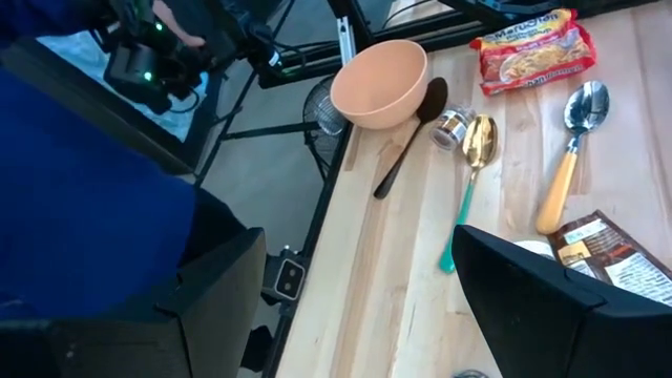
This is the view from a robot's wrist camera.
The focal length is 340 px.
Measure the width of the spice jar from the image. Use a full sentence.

Edge to edge, the spice jar spans 4 centimeters.

